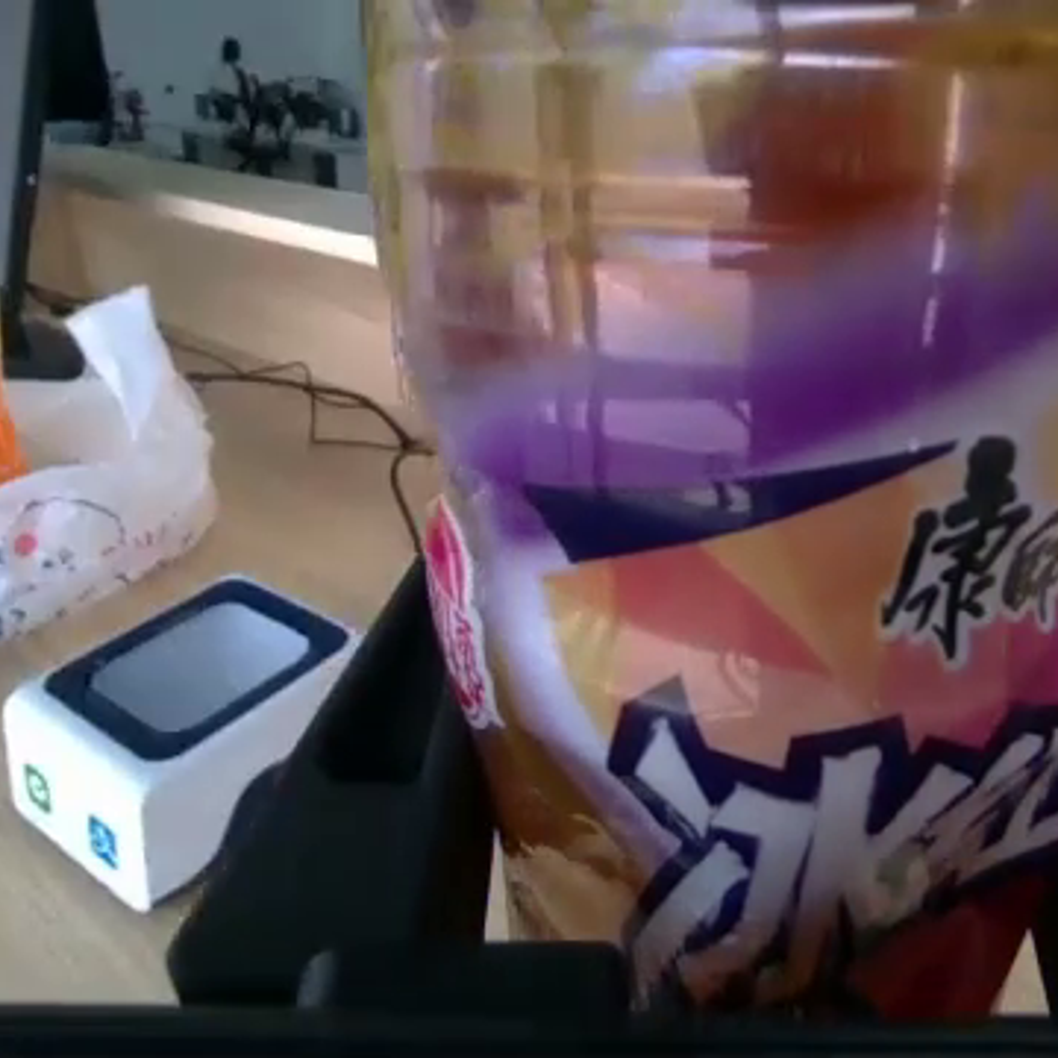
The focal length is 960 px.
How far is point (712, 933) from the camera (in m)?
0.076
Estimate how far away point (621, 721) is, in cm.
6.9
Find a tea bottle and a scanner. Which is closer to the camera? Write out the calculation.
Tea bottle: pixel (818, 504), depth: about 6.0 cm
Scanner: pixel (192, 730), depth: about 33.5 cm
Comparison: 6.0 < 33.5
Closer to the camera: tea bottle
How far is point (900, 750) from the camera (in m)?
0.068
